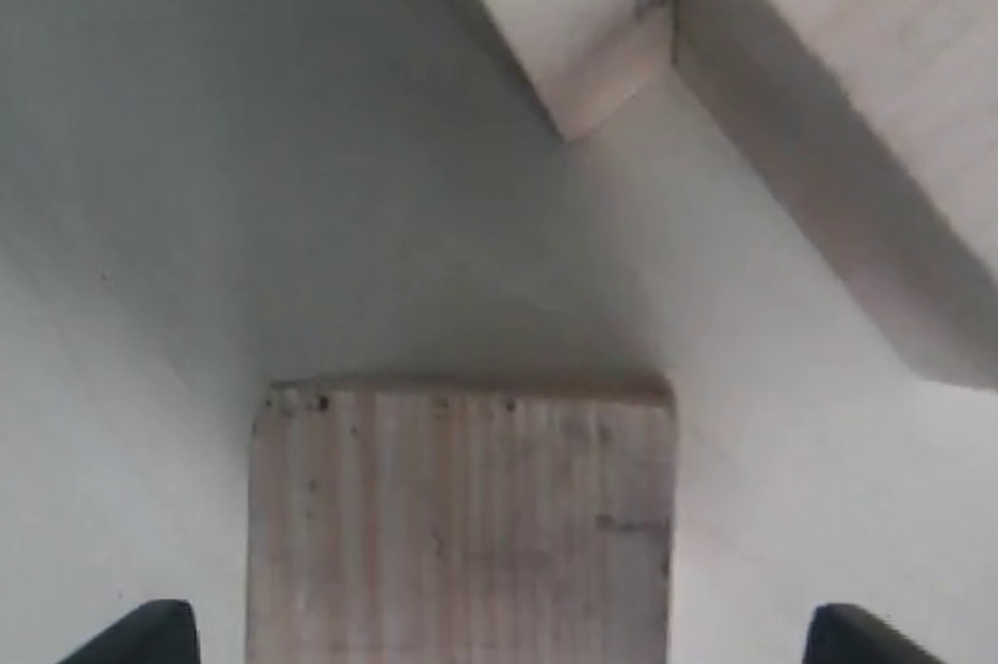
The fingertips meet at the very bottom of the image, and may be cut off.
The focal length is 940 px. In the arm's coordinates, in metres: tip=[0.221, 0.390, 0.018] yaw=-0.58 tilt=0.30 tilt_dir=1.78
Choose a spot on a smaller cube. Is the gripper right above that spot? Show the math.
Smaller cube: pixel (581, 46)
Where the gripper would land: (494, 658)
Offset right in the picture ≈ 0.008 m
Offset up in the picture ≈ 0.075 m
Picture right, in the arm's axes = (cos(yaw), sin(yaw)) = (cos(-0.58), sin(-0.58)) = (0.836, -0.548)
Picture up, in the arm's axes = (-sin(yaw), cos(yaw)) = (0.548, 0.836)
Move = offset right · picture right + offset up · picture up = 0.008 · (0.836, -0.548) + 0.075 · (0.548, 0.836) = (0.048, 0.058) m
Target = tip + move = (0.221, 0.390) + (0.048, 0.058) = (0.269, 0.448) m
Length of the move = √(0.048² + 0.058²) = 0.075 m
Lined up (within 0.02 m)? 0.075 ≥ 0.02, so no
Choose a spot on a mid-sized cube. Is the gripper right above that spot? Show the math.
Mid-sized cube: pixel (460, 609)
Where the gripper would land: (494, 658)
Offset right in the picture ≈ -0.001 m
Offset up in the picture ≈ 0.011 m
Picture right, in the arm's axes = (cos(yaw), sin(yaw)) = (cos(-0.58), sin(-0.58)) = (0.836, -0.548)
Picture up, in the arm's axes = (-sin(yaw), cos(yaw)) = (0.548, 0.836)
Move = offset right · picture right + offset up · picture up = -0.001 · (0.836, -0.548) + 0.011 · (0.548, 0.836) = (0.005, 0.010) m
Target = tip + move = (0.221, 0.390) + (0.005, 0.010) = (0.226, 0.400) m
Length of the move = √(0.005² + 0.010²) = 0.011 m
Lined up (within 0.02 m)? 0.011 < 0.02, so yes
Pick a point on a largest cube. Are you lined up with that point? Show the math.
Largest cube: pixel (922, 159)
Where the gripper would land: (494, 658)
Offset right in the picture ≈ 0.041 m
Offset up in the picture ≈ 0.059 m
Picture right, in the arm's axes = (cos(yaw), sin(yaw)) = (cos(-0.58), sin(-0.58)) = (0.836, -0.548)
Picture up, in the arm's axes = (-sin(yaw), cos(yaw)) = (0.548, 0.836)
Move = offset right · picture right + offset up · picture up = 0.041 · (0.836, -0.548) + 0.059 · (0.548, 0.836) = (0.067, 0.027) m
Target = tip + move = (0.221, 0.390) + (0.067, 0.027) = (0.288, 0.417) m
Length of the move = √(0.067² + 0.027²) = 0.072 m
Lined up (within 0.02 m)? 0.072 ≥ 0.02, so no
